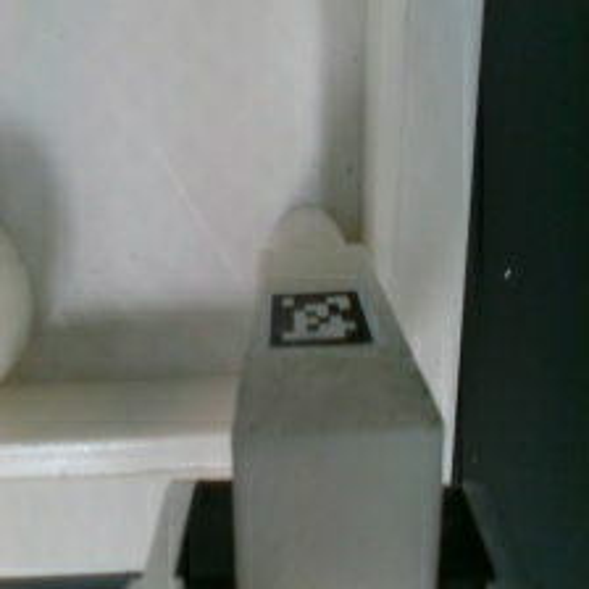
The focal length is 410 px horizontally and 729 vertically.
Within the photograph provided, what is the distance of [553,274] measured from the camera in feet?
0.509

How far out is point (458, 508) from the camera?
0.259 feet

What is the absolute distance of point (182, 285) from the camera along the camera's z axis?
0.487 feet

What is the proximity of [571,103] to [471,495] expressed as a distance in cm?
10.7

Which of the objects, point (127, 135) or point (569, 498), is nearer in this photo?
point (127, 135)

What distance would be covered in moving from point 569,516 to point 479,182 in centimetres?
9.3

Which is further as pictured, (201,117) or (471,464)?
(471,464)

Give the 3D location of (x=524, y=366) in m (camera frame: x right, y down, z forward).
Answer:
(0.087, 0.017, 0.161)

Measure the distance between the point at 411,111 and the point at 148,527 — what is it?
108 millimetres

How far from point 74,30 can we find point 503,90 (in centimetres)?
14.2

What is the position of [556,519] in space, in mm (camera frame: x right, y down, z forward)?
(107, 54, 174)

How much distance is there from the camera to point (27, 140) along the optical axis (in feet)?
0.454

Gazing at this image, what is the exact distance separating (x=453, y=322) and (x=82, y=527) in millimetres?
122

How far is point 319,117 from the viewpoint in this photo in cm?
14.0

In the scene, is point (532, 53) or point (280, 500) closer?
point (280, 500)

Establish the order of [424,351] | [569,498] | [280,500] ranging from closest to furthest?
[280,500], [424,351], [569,498]

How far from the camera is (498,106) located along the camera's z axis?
0.144m

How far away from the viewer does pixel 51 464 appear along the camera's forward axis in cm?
13.1

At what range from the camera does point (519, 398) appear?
163 mm

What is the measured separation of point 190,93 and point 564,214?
134mm

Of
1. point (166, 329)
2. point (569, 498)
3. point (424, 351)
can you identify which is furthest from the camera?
point (569, 498)

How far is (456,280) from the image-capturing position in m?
0.124

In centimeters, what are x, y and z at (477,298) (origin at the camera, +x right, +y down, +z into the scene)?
(6.7, 0.2, 15.5)
